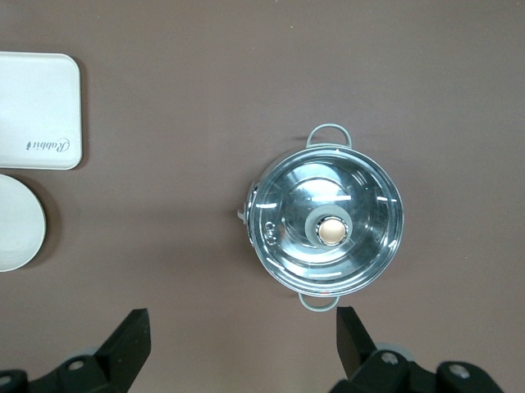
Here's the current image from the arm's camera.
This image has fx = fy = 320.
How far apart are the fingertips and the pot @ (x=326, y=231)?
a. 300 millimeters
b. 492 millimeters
a
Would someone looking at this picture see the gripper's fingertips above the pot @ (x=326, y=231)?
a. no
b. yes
a
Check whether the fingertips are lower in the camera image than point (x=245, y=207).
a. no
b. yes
b
